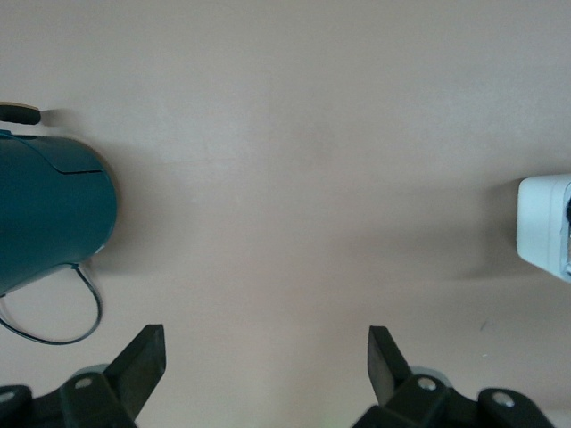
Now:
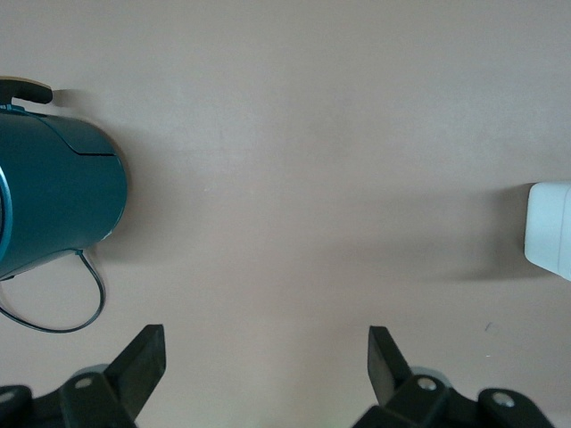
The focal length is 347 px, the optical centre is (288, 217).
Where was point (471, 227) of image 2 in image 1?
[460, 226]
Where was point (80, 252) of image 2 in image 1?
[76, 266]
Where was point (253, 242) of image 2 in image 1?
[243, 249]
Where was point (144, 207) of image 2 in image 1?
[134, 220]
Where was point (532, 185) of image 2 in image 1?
[520, 180]
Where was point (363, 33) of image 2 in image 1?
[340, 36]
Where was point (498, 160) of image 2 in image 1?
[484, 156]
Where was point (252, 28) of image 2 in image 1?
[230, 38]
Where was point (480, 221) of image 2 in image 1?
[469, 219]
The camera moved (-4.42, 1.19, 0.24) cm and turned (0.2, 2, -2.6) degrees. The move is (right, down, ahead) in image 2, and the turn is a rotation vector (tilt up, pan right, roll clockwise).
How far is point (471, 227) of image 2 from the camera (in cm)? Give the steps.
In image 1: (460, 226)
Lens distortion: small
Without the rotation = (460, 226) rotated by (-0.2, -2, 2.6) degrees = (445, 234)
Disparity in x = 445 - 471 = -26 px
Pixels from centre = 445 - 288 = 157 px
Depth = (focal length × move right - pixels from centre × move ahead) / disparity = (347 × (-4.42) - 157 × 0.24) / (-26) = (-1533.74 - 37.68) / (-26) = -1571.42 / (-26) = 60.4 cm
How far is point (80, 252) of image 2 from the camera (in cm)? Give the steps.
In image 1: (76, 266)
Lens distortion: small
Without the rotation = (76, 266) rotated by (-0.2, -2, 2.6) degrees = (57, 258)
Disparity in x = 57 - 80 = -23 px
Pixels from centre = 57 - 288 = -231 px
Depth = (focal length × move right - pixels from centre × move ahead) / disparity = (347 × (-4.42) - (-231) × 0.24) / (-23) = (-1533.74 - (-55.44)) / (-23) = -1478.3 / (-23) = 64.3 cm
